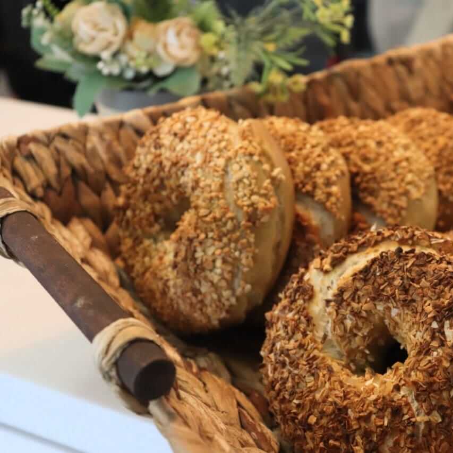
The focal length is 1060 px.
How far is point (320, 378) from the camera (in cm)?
51.2
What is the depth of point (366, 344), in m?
0.522
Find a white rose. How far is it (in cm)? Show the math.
Position in the image: (179, 41)
Edge pixels: (170, 20), (188, 65)
Span in pixels = sqrt((188 - 170)^2 + (65 - 20)^2) = 48 px
Actual span: about 3.5 cm
Depth = focal length * actual span / span in pixels = 1060 * 3.5 / 48 = 77.3 cm
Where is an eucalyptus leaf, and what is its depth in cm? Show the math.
Position in the image: (179, 82)
Edge pixels: (148, 90), (199, 77)
Span in pixels = sqrt((199 - 148)^2 + (90 - 77)^2) = 53 px
Actual span: about 3.9 cm
Depth = focal length * actual span / span in pixels = 1060 * 3.9 / 53 = 78.0 cm
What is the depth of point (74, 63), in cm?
79.3
